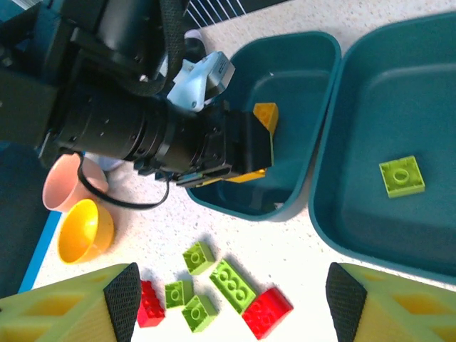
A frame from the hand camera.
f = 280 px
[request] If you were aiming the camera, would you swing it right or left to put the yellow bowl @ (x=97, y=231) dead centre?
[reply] left
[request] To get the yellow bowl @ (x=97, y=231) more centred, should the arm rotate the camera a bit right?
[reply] no
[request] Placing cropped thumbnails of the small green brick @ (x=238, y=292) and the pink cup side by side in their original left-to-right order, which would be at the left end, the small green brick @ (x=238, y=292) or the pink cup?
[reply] the pink cup
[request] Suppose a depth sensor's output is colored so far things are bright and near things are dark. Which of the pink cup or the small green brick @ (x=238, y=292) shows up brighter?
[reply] the pink cup
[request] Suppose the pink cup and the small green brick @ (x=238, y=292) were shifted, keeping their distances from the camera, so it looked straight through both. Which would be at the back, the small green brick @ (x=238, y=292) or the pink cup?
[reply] the pink cup
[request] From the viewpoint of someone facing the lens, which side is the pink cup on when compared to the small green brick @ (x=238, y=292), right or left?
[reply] right
